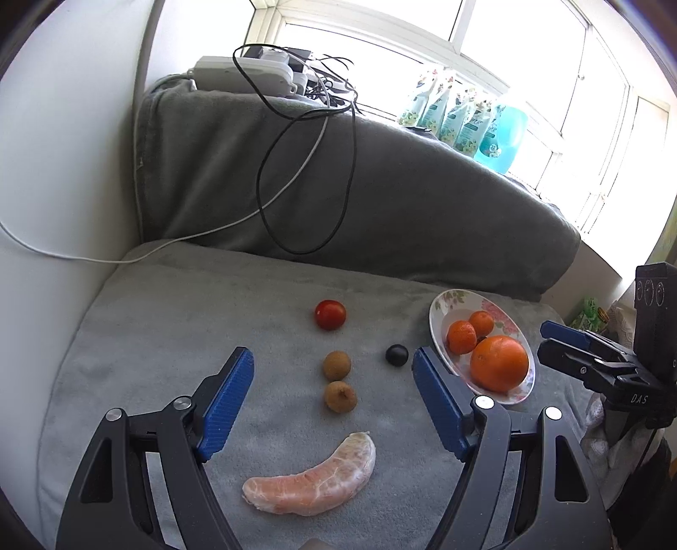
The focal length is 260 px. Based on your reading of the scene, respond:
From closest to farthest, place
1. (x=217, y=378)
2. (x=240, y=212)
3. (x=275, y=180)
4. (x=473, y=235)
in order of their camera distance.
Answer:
(x=217, y=378)
(x=275, y=180)
(x=240, y=212)
(x=473, y=235)

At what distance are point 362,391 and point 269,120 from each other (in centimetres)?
28.8

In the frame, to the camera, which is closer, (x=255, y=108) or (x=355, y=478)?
(x=355, y=478)

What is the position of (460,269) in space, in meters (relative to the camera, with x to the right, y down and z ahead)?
(0.217, -0.020, 0.406)

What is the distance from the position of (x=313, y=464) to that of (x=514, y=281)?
492 millimetres

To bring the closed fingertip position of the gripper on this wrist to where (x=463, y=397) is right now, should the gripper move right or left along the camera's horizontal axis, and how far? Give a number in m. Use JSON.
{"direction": "right", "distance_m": 0.045}

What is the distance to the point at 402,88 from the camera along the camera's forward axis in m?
0.819

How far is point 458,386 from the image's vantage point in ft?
0.266

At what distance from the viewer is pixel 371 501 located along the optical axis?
14.3 centimetres

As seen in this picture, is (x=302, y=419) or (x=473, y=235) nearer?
(x=302, y=419)

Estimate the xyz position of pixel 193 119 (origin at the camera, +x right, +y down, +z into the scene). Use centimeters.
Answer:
(-15.2, -17.6, 21.2)

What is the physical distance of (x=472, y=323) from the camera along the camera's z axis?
0.307 meters

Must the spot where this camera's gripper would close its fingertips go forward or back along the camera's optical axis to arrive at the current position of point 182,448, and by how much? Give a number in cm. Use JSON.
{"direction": "back", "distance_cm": 8.0}

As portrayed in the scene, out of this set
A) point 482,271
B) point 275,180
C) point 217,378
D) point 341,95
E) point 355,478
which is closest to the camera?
point 217,378

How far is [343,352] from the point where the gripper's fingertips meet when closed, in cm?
10.6

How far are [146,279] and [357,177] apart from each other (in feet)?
0.894

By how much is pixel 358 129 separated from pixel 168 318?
0.281m

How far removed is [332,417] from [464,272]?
0.339 m

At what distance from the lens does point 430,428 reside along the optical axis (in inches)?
8.08

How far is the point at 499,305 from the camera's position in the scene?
15.64 inches

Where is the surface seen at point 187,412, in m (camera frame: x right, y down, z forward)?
(-0.046, 0.042, 0.065)

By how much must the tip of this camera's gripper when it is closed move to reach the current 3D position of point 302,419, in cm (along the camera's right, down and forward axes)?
(-2.5, 7.8, 5.9)

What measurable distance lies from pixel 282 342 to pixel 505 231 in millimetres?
384

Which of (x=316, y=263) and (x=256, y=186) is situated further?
(x=316, y=263)

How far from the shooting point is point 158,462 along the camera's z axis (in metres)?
0.120

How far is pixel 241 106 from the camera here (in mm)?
218

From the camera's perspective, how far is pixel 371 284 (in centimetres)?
34.1
